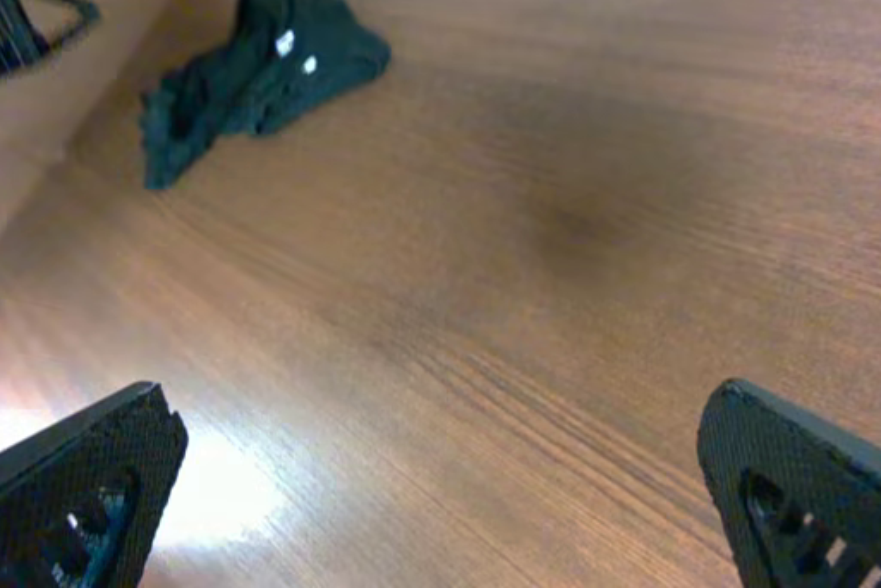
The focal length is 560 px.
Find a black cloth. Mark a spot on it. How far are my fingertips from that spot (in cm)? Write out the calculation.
Where the fingertips would meet: pixel (440, 481), depth ≈ 9.5 cm
Black cloth: pixel (299, 54), depth ≈ 63.4 cm
Ahead = object depth − fingertip depth = 63.4 − 9.5 = 53.9 cm
Right of the fingertips ≈ -16.2 cm
Down from the fingertips ≈ -28.8 cm
Straight-line distance = √(ahead² + right² + down²) = √(53.9² + (-16.2)² + (-28.8)²) = 63.2 cm
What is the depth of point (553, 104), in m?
0.480
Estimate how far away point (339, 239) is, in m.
0.531
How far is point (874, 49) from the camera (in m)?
0.376
